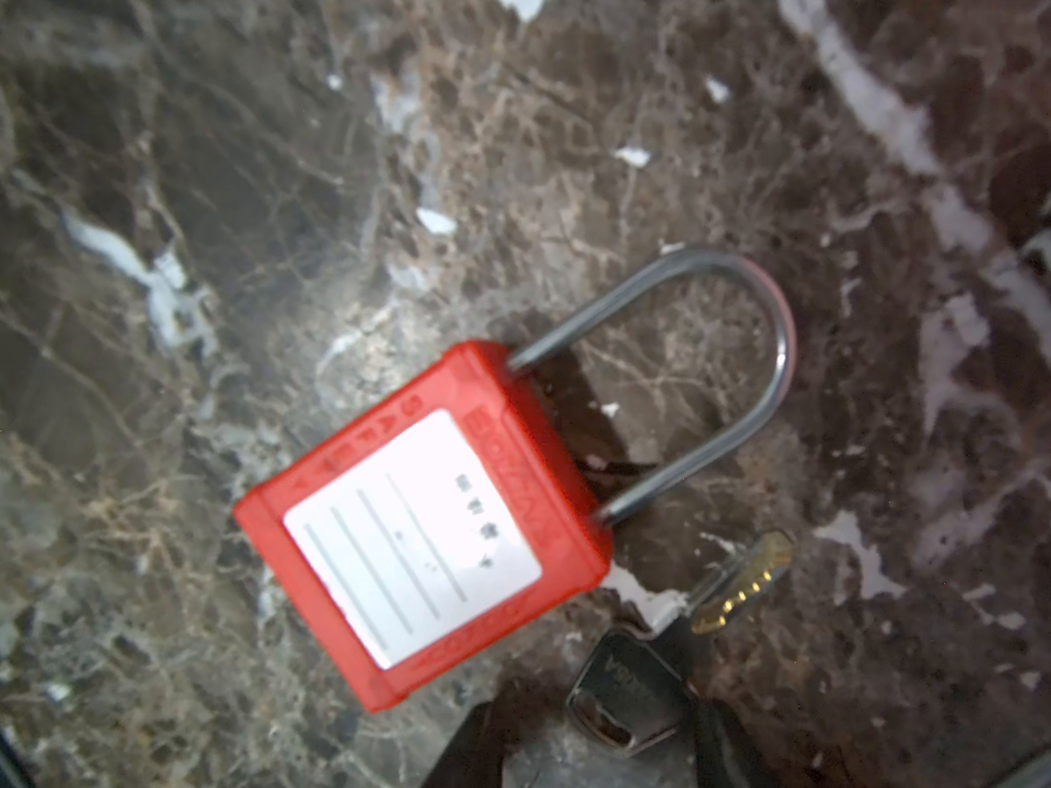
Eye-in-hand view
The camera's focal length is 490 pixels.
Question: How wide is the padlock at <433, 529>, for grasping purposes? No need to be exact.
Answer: 4 cm

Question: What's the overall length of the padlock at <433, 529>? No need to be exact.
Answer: 9 cm

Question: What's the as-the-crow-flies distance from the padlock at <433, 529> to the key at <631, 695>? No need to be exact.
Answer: 5 cm

